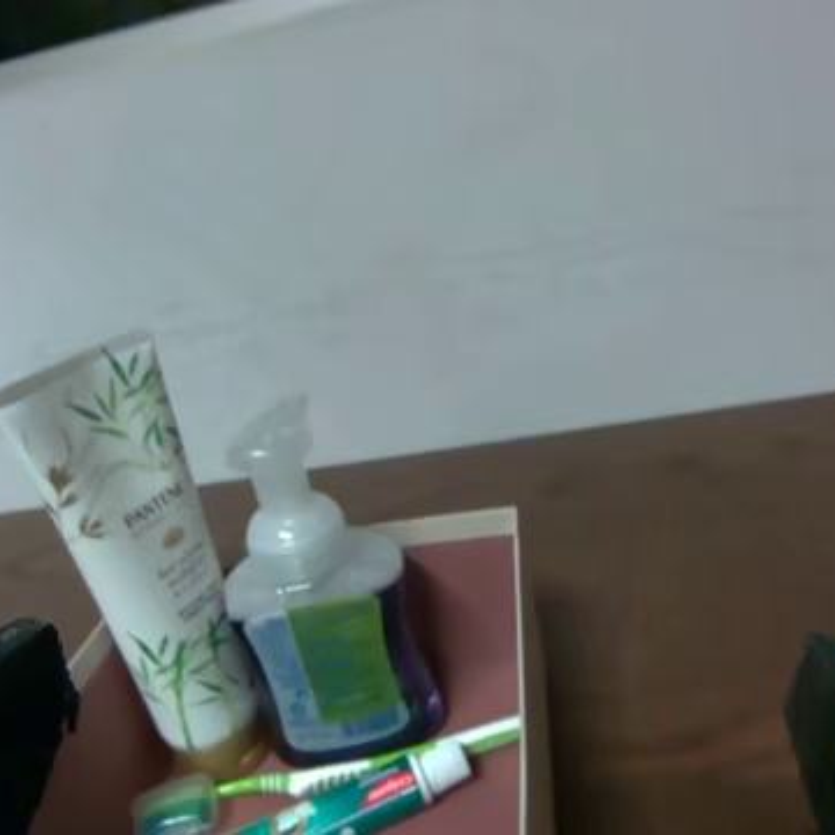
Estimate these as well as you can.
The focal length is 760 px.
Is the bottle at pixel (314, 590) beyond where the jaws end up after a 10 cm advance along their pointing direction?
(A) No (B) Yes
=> B
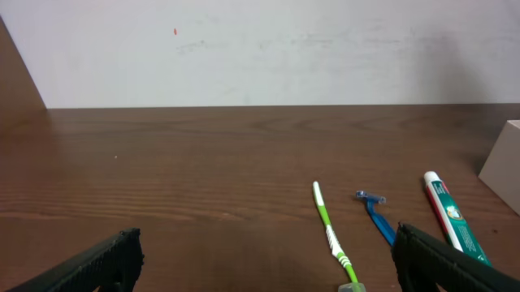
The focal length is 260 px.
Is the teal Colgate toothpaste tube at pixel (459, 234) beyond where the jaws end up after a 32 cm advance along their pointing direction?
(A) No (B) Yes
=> A
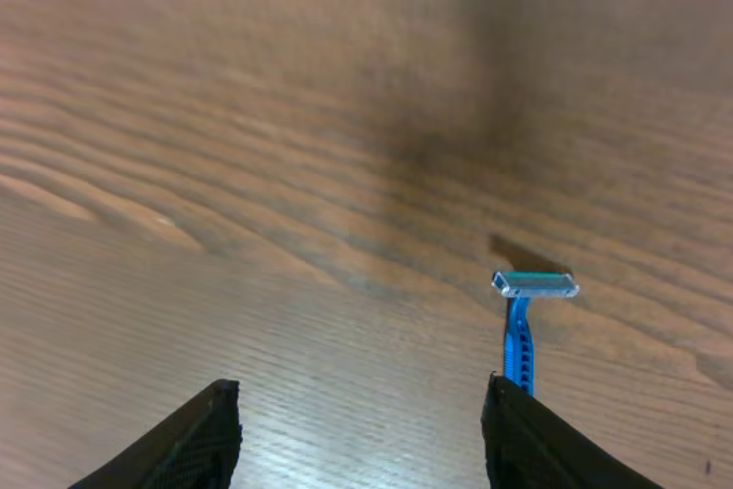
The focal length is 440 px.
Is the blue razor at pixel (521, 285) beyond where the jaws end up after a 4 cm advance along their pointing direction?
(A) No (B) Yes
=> B
